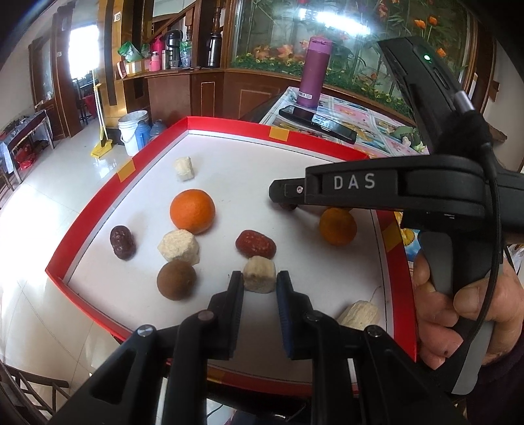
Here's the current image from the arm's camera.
Would you say the pale beige cube at pixel (259, 274) is wider than 3.3 centimeters?
nope

Depth to the brown round fruit at pixel (177, 280), please.
10.6 centimeters

Not the pixel distance, the real one: how far is the reddish date at pixel (256, 244) from the pale beige cube at pixel (259, 274)?
2.4 centimeters

